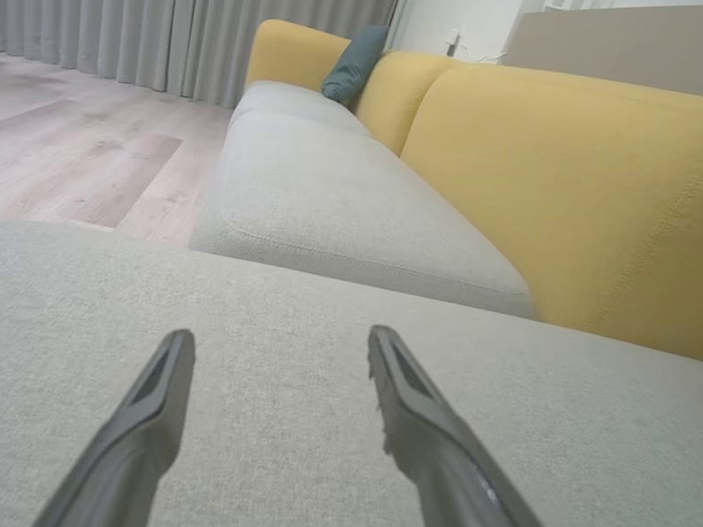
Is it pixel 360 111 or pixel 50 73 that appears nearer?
pixel 360 111

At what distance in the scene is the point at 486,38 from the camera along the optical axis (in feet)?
6.627

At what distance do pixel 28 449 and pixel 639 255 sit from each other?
0.768 metres

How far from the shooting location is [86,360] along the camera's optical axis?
249 mm

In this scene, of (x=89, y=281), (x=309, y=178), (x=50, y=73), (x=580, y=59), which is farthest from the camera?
(x=50, y=73)

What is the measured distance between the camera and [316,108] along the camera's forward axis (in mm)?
1924

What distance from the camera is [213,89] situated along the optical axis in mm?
3557

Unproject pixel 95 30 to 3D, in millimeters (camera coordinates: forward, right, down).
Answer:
(3193, -1940, -1795)

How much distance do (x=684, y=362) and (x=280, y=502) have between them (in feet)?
1.925

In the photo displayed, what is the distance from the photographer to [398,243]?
71.1 cm

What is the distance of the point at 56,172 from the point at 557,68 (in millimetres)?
1684

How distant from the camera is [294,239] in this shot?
0.641 m

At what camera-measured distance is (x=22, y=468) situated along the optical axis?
0.178 meters

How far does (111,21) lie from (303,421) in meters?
3.935

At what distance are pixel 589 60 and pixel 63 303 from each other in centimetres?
151.3

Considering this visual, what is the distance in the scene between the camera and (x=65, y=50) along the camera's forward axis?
3200mm

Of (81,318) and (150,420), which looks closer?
(150,420)

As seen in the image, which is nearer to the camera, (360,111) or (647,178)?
(647,178)

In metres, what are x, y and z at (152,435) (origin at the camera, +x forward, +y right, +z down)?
(0.071, -0.035, 0.030)

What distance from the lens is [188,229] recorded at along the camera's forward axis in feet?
4.368

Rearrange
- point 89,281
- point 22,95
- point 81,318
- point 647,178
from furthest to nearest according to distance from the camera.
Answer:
point 22,95, point 647,178, point 89,281, point 81,318

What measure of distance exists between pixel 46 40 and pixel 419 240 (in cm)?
381.2

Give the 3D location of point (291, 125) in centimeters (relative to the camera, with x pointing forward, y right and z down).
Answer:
(135.4, -18.4, -41.5)
